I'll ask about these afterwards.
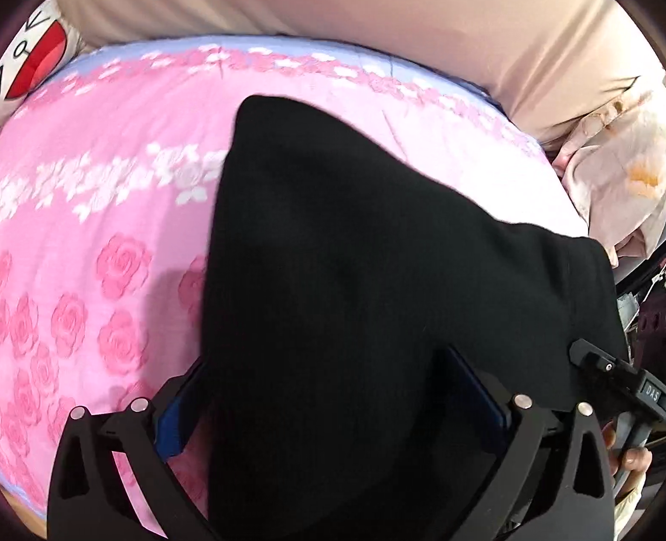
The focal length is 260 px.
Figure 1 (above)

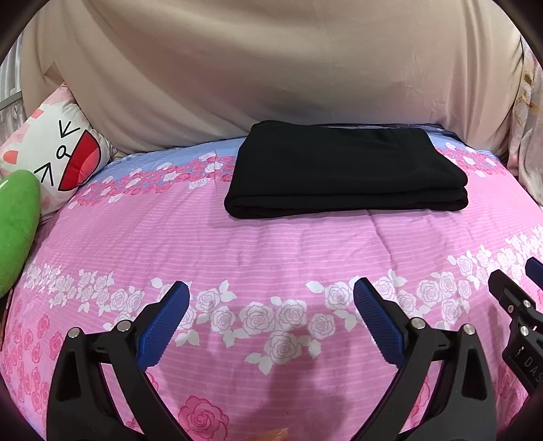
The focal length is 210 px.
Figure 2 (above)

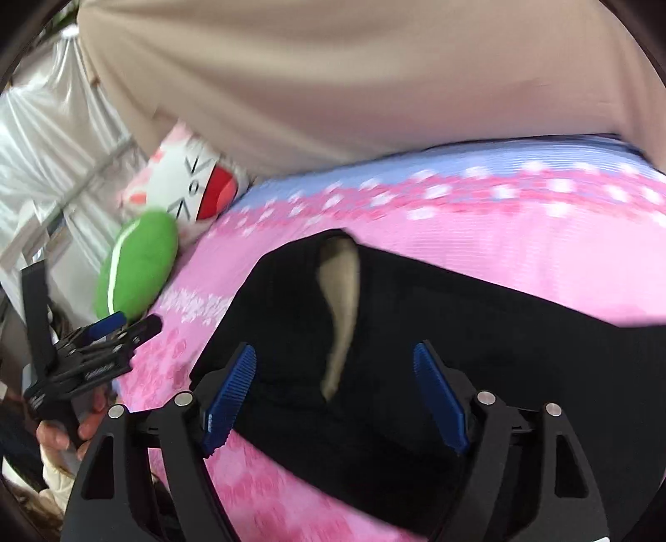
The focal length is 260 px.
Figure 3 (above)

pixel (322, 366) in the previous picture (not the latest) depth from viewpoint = 11cm
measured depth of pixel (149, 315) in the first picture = 11cm
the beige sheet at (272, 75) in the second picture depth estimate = 31cm
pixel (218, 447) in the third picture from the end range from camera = 9cm
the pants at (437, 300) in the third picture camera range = 21cm
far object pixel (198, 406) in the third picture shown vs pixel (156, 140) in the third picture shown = pixel (156, 140) in the third picture shown
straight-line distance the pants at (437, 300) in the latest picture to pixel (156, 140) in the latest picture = 98cm
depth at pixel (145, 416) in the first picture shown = 6cm
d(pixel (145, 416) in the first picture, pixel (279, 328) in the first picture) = 7cm
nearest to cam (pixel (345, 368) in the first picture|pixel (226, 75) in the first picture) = pixel (345, 368) in the first picture
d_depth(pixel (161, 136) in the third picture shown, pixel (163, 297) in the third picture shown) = 11cm
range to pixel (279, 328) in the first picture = 11cm
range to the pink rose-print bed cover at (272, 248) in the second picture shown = 20cm
